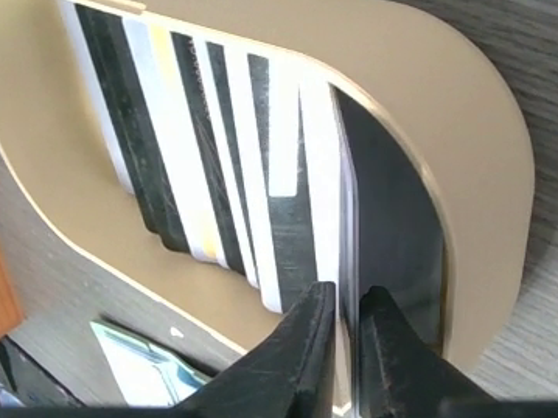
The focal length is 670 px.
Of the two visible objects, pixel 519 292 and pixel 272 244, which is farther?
pixel 272 244

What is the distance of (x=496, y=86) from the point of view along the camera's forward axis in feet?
0.446

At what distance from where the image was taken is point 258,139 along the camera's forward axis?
0.178 meters

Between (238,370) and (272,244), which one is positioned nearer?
(238,370)

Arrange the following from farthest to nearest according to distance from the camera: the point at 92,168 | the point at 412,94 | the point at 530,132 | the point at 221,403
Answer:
the point at 92,168 → the point at 530,132 → the point at 412,94 → the point at 221,403

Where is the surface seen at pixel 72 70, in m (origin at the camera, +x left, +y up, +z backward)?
(0.075, 0.051, -0.260)

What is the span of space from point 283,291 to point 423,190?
0.266ft

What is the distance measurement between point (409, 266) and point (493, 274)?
0.064 ft

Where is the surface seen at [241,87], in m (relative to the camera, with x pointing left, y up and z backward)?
(0.009, 0.031, -0.173)

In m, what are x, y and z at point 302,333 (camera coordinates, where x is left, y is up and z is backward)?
(-0.004, -0.021, -0.111)

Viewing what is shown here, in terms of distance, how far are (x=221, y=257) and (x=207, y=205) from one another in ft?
0.068

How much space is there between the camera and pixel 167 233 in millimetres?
236

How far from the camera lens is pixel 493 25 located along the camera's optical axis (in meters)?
0.141

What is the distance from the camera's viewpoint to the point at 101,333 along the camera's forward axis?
0.408 metres

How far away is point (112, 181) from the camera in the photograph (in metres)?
0.270

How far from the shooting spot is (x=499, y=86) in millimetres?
137

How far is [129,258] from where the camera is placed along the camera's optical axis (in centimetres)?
24.5

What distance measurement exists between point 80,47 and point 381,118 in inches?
6.07

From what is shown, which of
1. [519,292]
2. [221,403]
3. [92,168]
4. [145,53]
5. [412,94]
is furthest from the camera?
[92,168]

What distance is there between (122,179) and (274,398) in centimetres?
19.5

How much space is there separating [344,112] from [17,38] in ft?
0.507

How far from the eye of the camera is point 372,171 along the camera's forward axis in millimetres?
133
